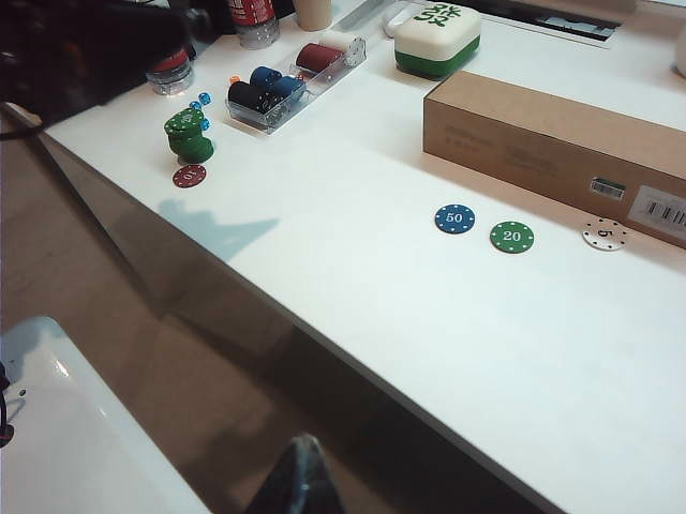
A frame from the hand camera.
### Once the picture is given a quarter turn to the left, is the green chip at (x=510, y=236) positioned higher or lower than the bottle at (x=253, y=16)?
Higher

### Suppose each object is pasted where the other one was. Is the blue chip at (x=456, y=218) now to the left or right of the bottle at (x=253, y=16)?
Left

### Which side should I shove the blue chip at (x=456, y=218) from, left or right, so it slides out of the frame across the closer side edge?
Left

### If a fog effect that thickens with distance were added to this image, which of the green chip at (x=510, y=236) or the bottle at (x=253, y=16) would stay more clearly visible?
The green chip

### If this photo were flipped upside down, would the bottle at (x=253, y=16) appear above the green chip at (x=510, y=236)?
No

